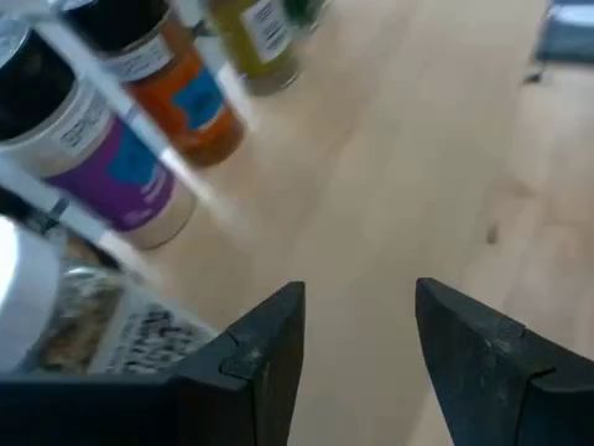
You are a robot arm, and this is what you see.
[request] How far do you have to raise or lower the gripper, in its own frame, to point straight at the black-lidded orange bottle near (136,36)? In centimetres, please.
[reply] 7.4cm up
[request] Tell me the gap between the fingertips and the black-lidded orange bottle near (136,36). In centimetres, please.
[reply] 14.9cm
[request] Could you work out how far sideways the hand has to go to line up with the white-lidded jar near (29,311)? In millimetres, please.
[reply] 68mm left
